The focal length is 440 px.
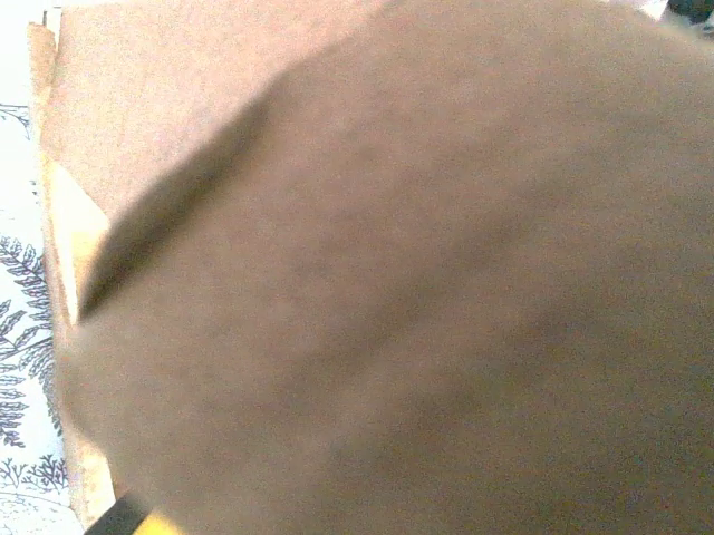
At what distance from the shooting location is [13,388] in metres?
0.135

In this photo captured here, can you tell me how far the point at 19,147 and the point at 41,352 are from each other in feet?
0.224

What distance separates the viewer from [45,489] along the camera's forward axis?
13.8cm

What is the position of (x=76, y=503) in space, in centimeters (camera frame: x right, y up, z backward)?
(-9.3, -7.7, -14.1)

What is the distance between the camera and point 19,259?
139 mm

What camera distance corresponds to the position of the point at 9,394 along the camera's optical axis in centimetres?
13.5

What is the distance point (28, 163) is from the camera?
143 millimetres

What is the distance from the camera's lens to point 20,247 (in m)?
0.140

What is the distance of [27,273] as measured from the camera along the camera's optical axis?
0.140m

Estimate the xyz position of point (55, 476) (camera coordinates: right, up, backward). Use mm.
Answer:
(-100, -68, -140)

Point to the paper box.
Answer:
(446, 280)

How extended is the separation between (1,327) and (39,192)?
0.149 ft

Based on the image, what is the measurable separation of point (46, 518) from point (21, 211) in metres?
0.099

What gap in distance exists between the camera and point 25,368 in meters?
0.138
